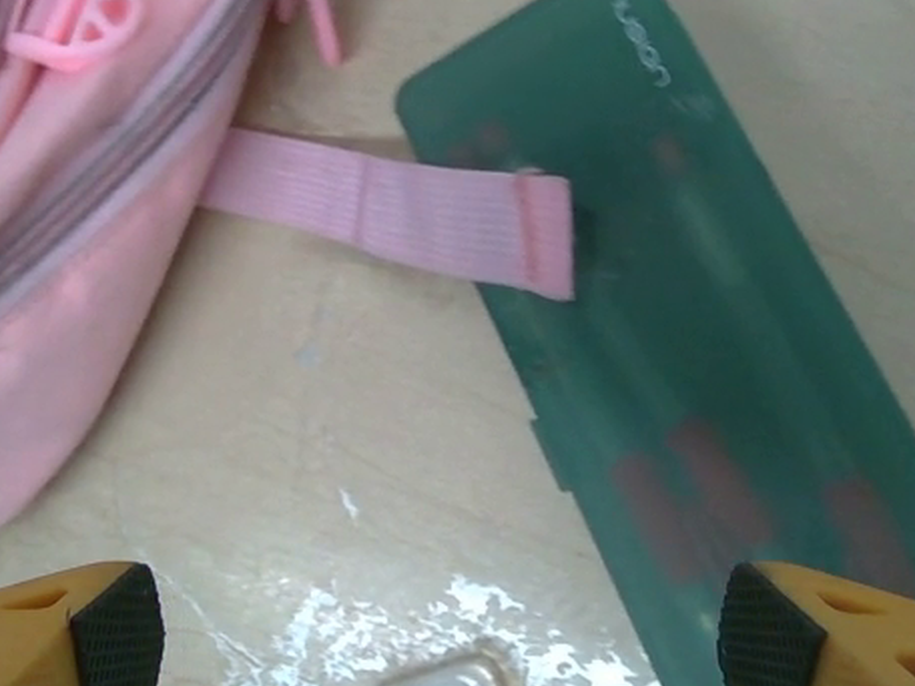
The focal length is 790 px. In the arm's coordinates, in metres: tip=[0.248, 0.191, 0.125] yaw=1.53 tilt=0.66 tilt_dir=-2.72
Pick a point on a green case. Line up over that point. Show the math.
Green case: at (701, 360)
Where the gripper would land: (575, 507)
Gap right in the image ~ 0.028 m
Gap up in the image ~ 0.033 m
Image right, in the arm's axes = (cos(yaw), sin(yaw)) = (cos(1.53), sin(1.53)) = (0.041, 0.999)
Image up, in the arm's axes = (-sin(yaw), cos(yaw)) = (-0.999, 0.041)
Move = gap right * image right + gap up * image up = 0.028 * (0.041, 0.999) + 0.033 * (-0.999, 0.041) = (-0.032, 0.029) m
New position = tip + move = (0.248, 0.191) + (-0.032, 0.029) = (0.216, 0.220) m
Distance to move = sqrt((-0.032)**2 + 0.029**2) = 0.043 m
Lined up before moving (within 0.02 m)? 0.043 >= 0.02, so no
